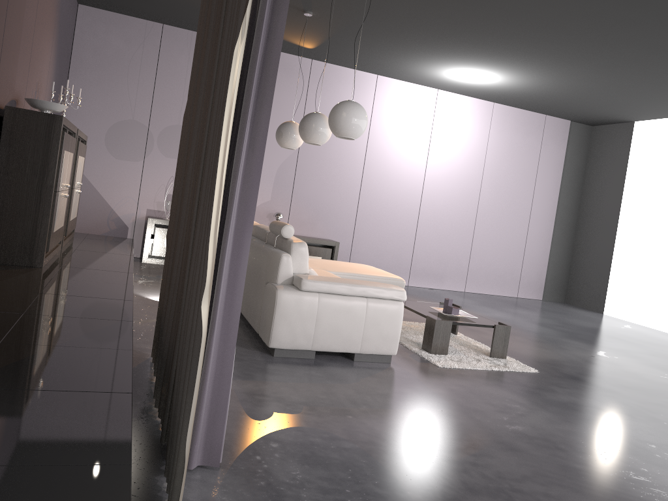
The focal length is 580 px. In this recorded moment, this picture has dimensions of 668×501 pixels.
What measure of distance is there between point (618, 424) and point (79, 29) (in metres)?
6.97

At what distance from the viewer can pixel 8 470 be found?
136cm

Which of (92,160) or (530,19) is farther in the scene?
(92,160)

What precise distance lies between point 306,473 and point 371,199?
640cm

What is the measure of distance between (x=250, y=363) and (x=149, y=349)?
0.61m

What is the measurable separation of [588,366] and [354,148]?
14.7ft

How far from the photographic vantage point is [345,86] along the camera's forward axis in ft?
26.9

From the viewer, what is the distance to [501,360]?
459cm

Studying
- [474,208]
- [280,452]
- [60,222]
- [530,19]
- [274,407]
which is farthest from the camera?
[474,208]

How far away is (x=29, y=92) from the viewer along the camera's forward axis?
4.87 metres

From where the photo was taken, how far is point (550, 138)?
9.40 meters

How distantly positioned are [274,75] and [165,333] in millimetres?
1342

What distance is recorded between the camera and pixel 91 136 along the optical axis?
282 inches

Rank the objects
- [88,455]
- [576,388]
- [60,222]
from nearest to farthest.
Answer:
[88,455], [576,388], [60,222]

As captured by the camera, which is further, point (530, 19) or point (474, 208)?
point (474, 208)

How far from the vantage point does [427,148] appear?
8.69m

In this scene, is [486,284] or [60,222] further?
[486,284]

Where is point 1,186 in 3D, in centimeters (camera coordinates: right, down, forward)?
(-226, -24, 394)

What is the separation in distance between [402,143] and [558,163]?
9.32 ft

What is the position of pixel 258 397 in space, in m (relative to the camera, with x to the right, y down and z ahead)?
(-0.39, 0.90, 2.97)

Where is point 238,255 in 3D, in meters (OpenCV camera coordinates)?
(-0.34, 0.12, 2.08)

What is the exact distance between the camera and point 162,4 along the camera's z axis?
6.55 meters

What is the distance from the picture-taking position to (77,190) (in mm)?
5692
